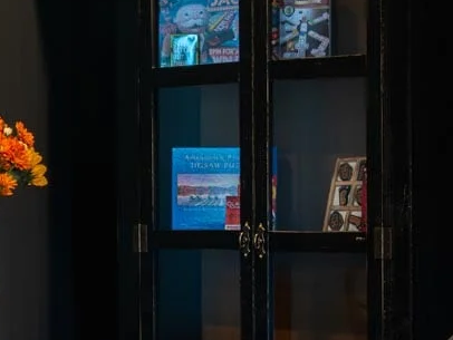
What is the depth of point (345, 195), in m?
4.090
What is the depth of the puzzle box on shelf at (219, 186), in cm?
435.2
